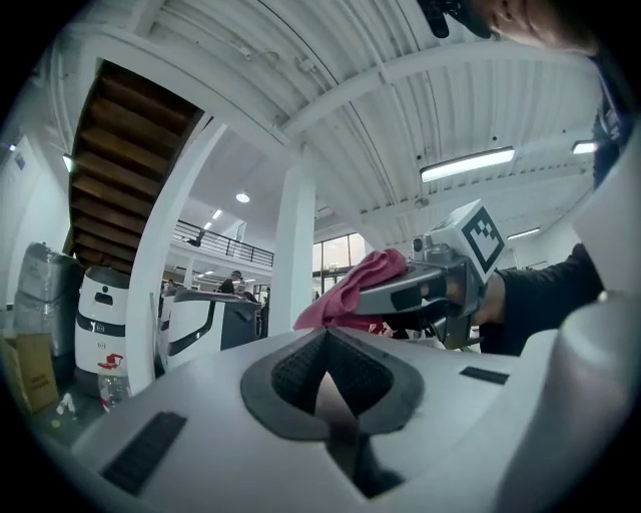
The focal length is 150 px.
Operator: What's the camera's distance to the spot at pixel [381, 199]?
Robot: Estimated at 236.2 cm.
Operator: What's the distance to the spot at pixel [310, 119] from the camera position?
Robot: Maybe 103.7 cm.
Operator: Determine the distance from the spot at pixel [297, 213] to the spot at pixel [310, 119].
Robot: Estimated: 83.7 cm.
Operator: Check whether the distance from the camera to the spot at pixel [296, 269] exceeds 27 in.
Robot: Yes.
